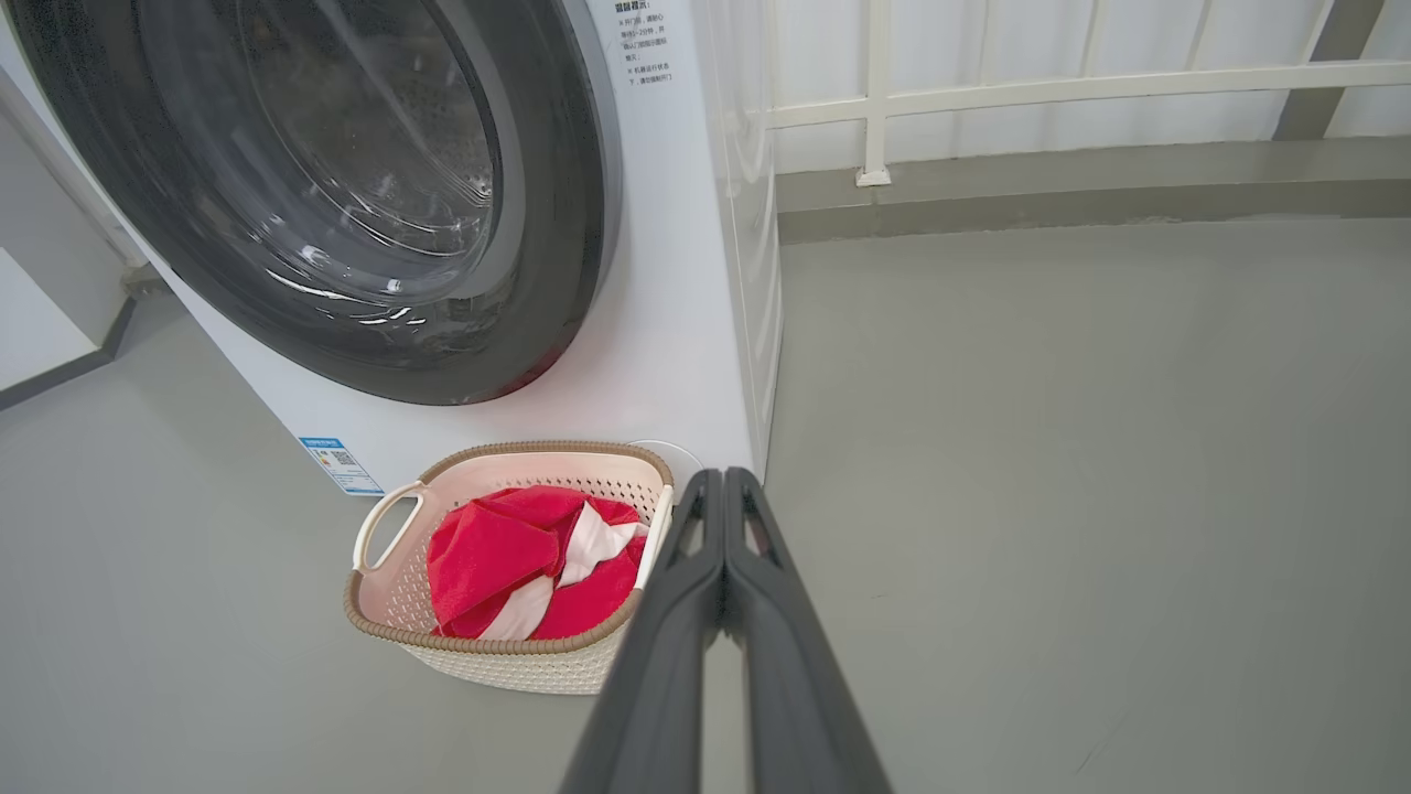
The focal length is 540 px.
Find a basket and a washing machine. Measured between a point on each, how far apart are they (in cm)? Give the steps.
Basket: at (620, 472), depth ≈ 56.1 cm
Washing machine: at (438, 189), depth ≈ 46.7 cm
Gap across the image ≈ 29.5 cm
Depth gap = 56.1 - 46.7 = 9.4 cm
Distance = sqrt(gap across the image^2 + depth gap^2) = sqrt(29.5^2 + 9.4^2) = 31.0 cm
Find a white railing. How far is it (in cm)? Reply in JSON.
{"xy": [879, 106], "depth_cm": 106.5}
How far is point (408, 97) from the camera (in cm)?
41.9
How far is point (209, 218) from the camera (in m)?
0.46
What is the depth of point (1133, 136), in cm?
114.0
